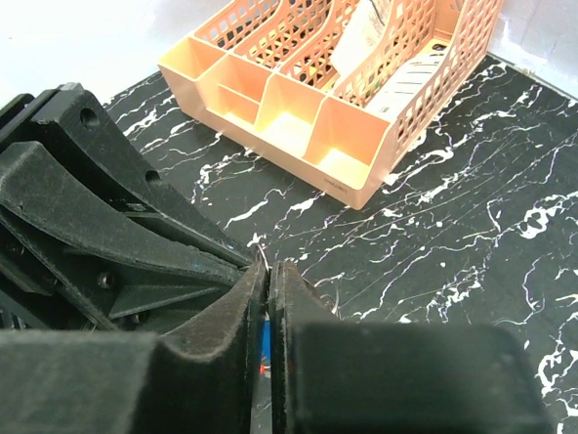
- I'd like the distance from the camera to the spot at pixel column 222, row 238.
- 0.165m
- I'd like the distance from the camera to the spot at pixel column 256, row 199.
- 0.478m
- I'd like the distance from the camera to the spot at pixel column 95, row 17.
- 0.574m
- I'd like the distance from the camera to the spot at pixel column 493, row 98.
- 0.506m
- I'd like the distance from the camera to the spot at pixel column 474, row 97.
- 0.513m
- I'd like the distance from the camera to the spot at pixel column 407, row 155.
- 0.478m
